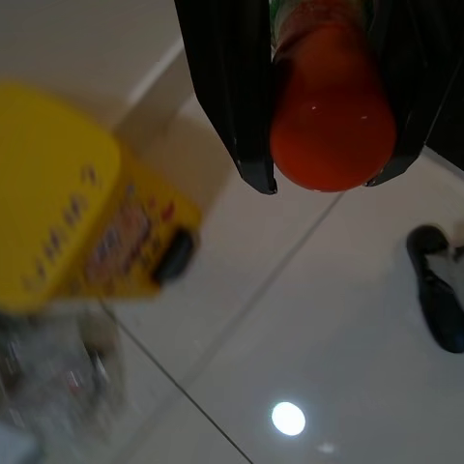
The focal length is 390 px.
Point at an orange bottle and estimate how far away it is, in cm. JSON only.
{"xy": [333, 132], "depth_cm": 7.0}
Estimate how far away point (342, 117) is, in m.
0.07
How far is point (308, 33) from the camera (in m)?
0.08
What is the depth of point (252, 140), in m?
0.07
